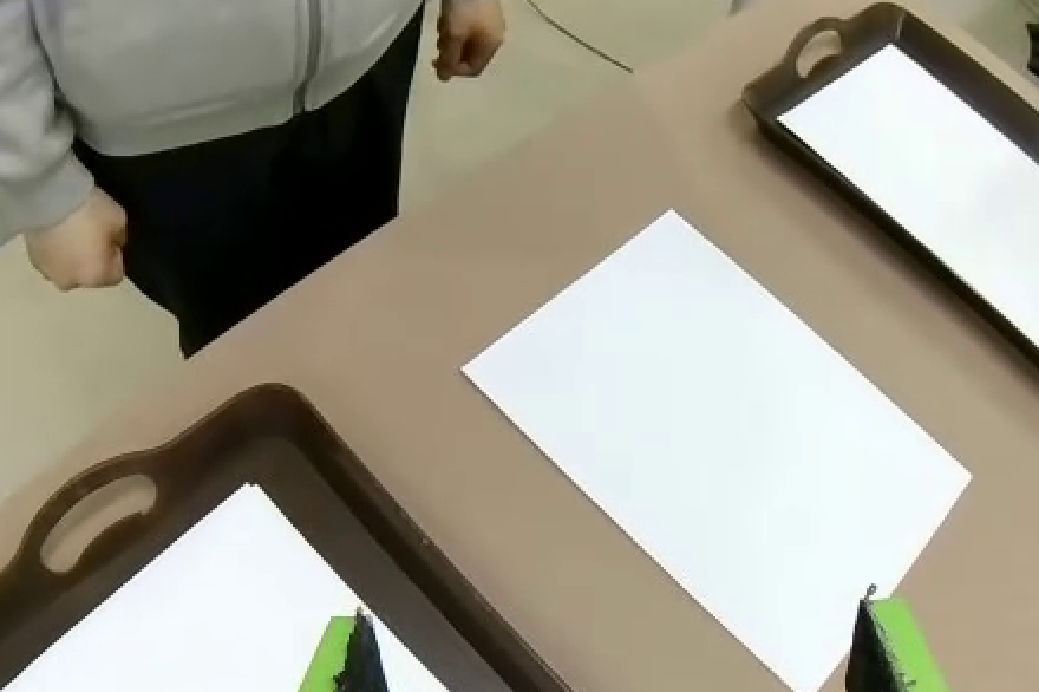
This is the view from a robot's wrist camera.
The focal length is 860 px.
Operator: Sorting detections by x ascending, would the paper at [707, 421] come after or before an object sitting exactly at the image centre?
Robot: after
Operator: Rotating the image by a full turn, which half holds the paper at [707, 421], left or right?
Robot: right
